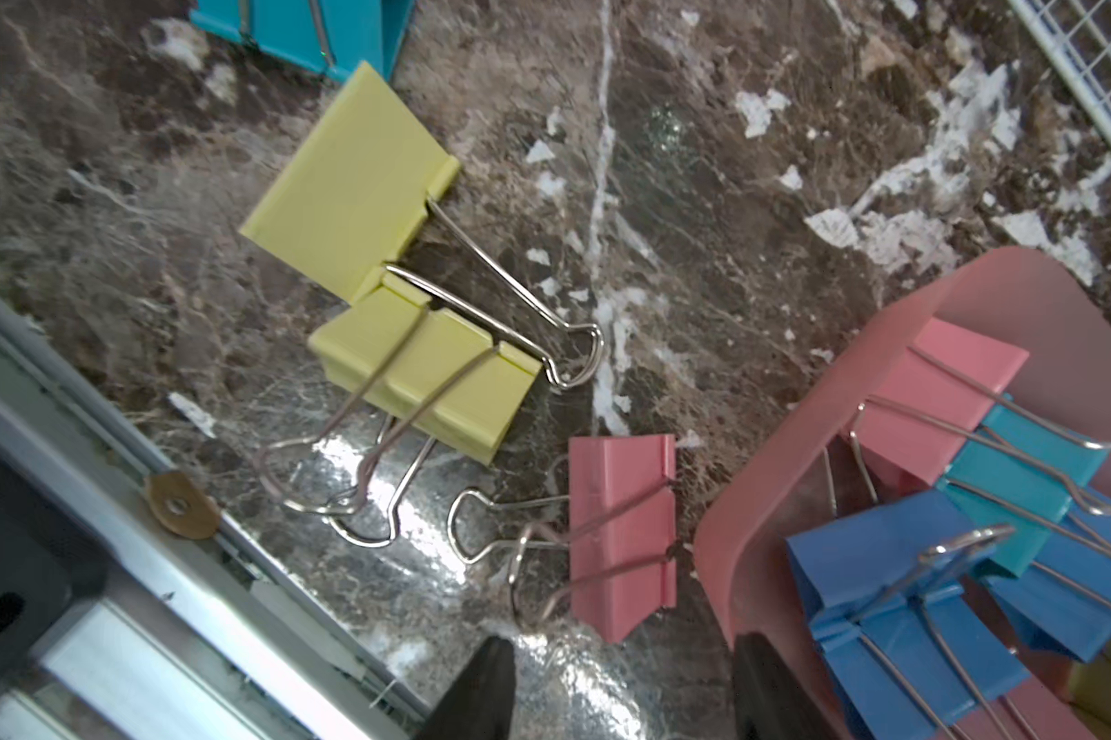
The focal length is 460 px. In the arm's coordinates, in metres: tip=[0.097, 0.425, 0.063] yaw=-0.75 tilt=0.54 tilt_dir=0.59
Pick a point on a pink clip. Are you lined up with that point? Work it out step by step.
Pink clip: at (616, 468)
Spot straight below the gripper: (605, 607)
Error right in the picture ~ 0.002 m
Error up in the picture ~ 0.035 m
Picture right, in the arm's axes = (cos(yaw), sin(yaw)) = (cos(-0.75), sin(-0.75)) = (0.732, -0.682)
Picture up, in the arm's axes = (-sin(yaw), cos(yaw)) = (0.682, 0.732)
Move = error right * picture right + error up * picture up = 0.002 * (0.732, -0.682) + 0.035 * (0.682, 0.732) = (0.025, 0.024) m
Target = tip + move = (0.097, 0.425) + (0.025, 0.024) = (0.122, 0.449) m
Length of the move = sqrt(0.025**2 + 0.024**2) = 0.035 m
Lined up (within 0.02 m)? 0.035 >= 0.02, so no
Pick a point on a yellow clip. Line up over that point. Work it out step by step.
Yellow clip: at (340, 215)
Spot straight below the gripper: (605, 607)
Error right in the picture ~ -0.071 m
Error up in the picture ~ 0.097 m
Picture right, in the arm's axes = (cos(yaw), sin(yaw)) = (cos(-0.75), sin(-0.75)) = (0.732, -0.682)
Picture up, in the arm's axes = (-sin(yaw), cos(yaw)) = (0.682, 0.732)
Move = error right * picture right + error up * picture up = -0.071 * (0.732, -0.682) + 0.097 * (0.682, 0.732) = (0.014, 0.119) m
Target = tip + move = (0.097, 0.425) + (0.014, 0.119) = (0.111, 0.544) m
Length of the move = sqrt(0.014**2 + 0.119**2) = 0.120 m
Lined up to begin with (within 0.02 m)? 0.120 >= 0.02, so no
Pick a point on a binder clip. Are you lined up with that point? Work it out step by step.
Binder clip: at (326, 28)
Spot straight below the gripper: (605, 607)
Error right in the picture ~ -0.077 m
Error up in the picture ~ 0.146 m
Picture right, in the arm's axes = (cos(yaw), sin(yaw)) = (cos(-0.75), sin(-0.75)) = (0.732, -0.682)
Picture up, in the arm's axes = (-sin(yaw), cos(yaw)) = (0.682, 0.732)
Move = error right * picture right + error up * picture up = -0.077 * (0.732, -0.682) + 0.146 * (0.682, 0.732) = (0.043, 0.159) m
Target = tip + move = (0.097, 0.425) + (0.043, 0.159) = (0.140, 0.584) m
Length of the move = sqrt(0.043**2 + 0.159**2) = 0.165 m
Lined up (within 0.02 m)? 0.165 >= 0.02, so no
